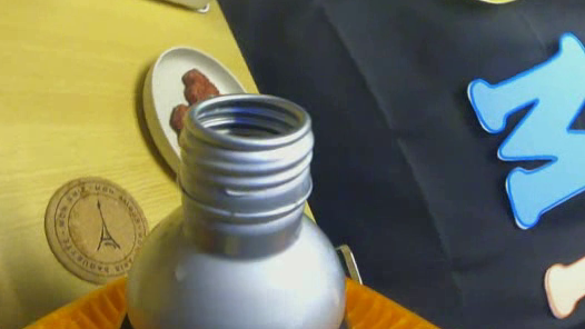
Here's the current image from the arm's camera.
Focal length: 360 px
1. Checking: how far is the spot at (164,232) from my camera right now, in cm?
About 9 centimetres.
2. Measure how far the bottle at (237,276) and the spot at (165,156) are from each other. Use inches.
About 10 inches.
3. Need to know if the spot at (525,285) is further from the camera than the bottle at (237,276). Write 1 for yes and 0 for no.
1
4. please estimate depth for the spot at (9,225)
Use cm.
About 17 centimetres.
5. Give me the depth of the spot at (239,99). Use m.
About 0.09 metres.
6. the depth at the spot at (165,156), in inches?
About 12 inches.
